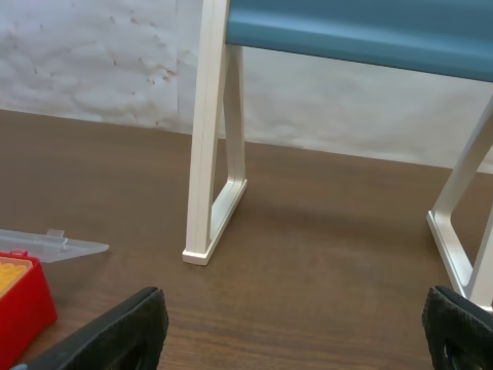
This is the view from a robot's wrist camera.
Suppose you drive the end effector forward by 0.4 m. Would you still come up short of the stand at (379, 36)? No
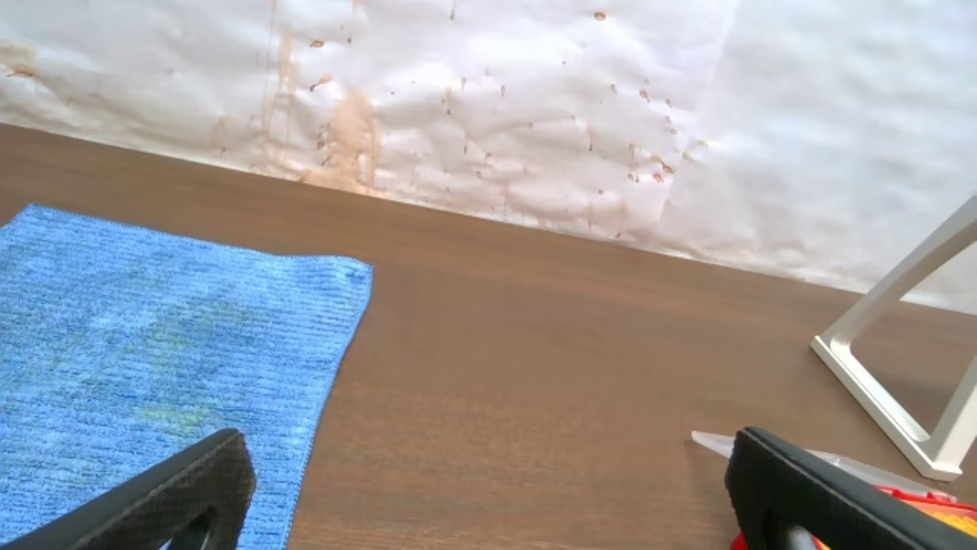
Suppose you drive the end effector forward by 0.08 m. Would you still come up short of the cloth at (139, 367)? Yes
